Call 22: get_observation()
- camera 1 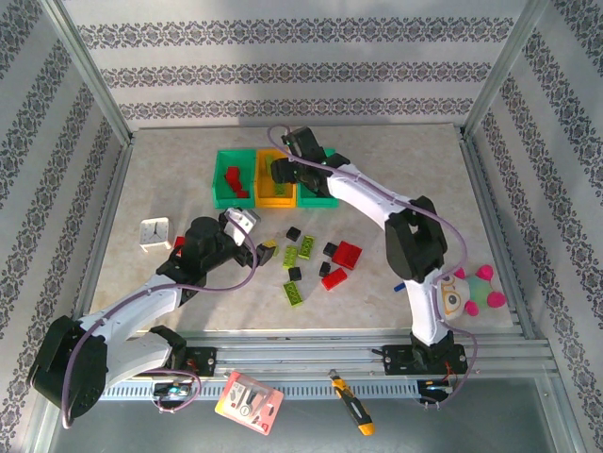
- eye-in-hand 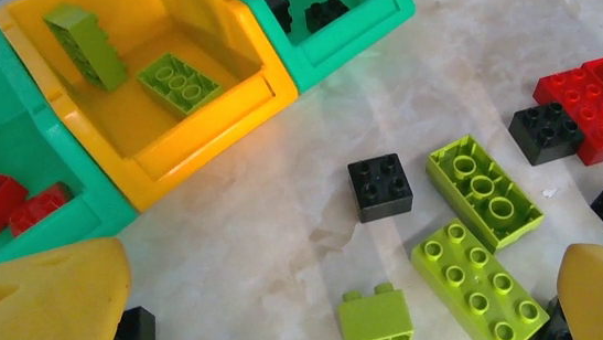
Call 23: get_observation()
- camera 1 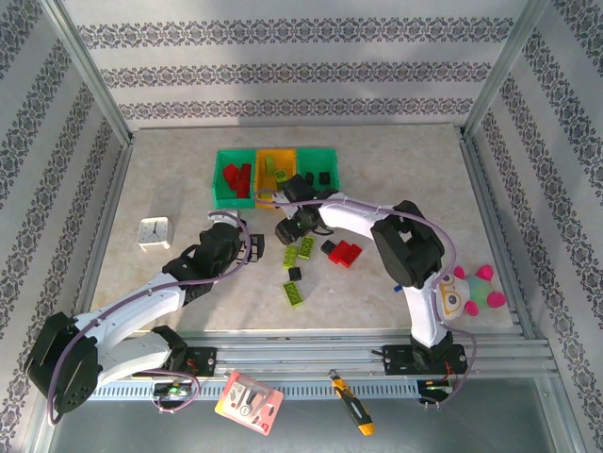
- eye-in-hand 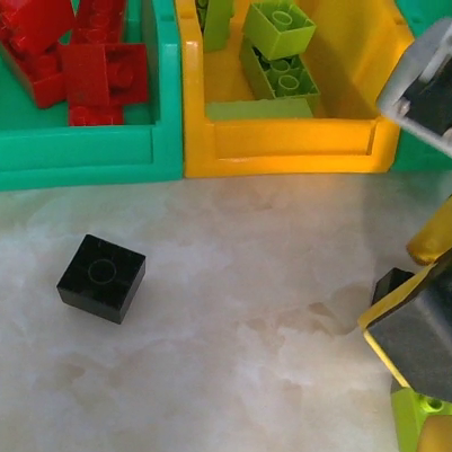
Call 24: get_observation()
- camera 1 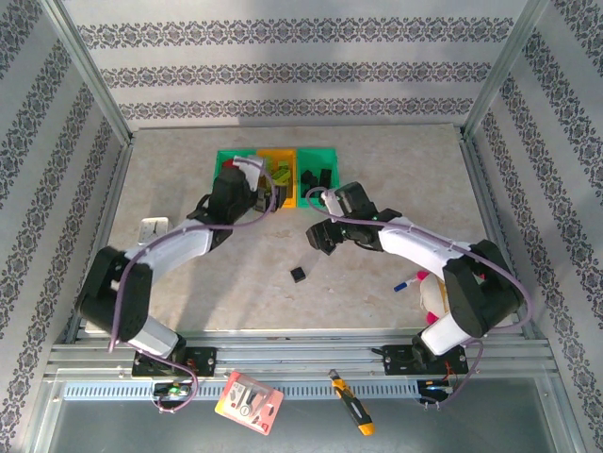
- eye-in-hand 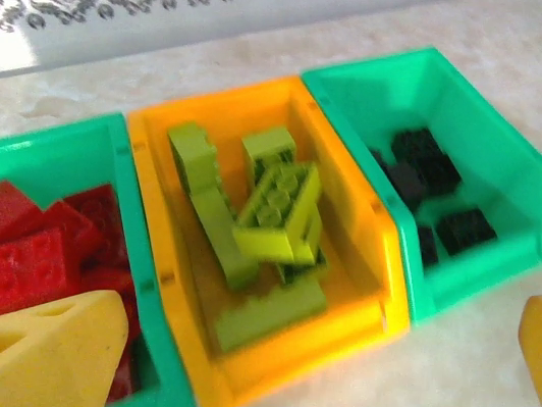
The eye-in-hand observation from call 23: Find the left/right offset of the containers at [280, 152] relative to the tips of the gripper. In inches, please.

1.8 in to the right

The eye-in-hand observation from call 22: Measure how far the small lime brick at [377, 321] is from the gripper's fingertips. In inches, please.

4.7 in

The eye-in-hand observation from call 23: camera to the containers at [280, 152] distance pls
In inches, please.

9.4 in

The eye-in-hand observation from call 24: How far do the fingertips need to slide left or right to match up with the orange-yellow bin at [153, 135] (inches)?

4.3 in to the left

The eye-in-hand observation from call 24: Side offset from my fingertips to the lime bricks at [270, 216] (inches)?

1.2 in to the left

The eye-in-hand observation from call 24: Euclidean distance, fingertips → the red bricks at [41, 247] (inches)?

7.1 in

